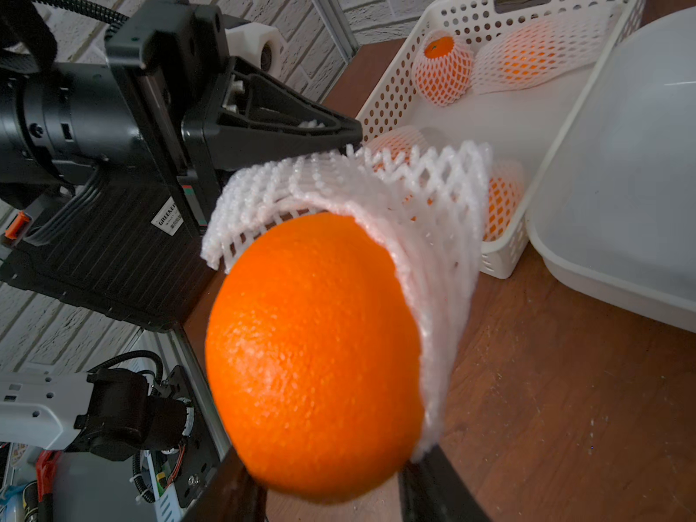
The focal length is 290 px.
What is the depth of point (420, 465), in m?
0.07
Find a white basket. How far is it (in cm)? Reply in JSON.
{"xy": [516, 120], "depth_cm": 35.5}
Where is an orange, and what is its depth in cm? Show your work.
Position in the image: (313, 345)
Edges: (214, 398), (415, 324)
Size in the image = √((415 − 214)² + (398 − 324)²) = 214 px
Real size ≈ 4.8 cm
Depth = focal length × real size / size in the image = 290 × 4.8 / 214 = 6.5 cm
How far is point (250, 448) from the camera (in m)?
0.06
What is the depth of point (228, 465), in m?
0.07
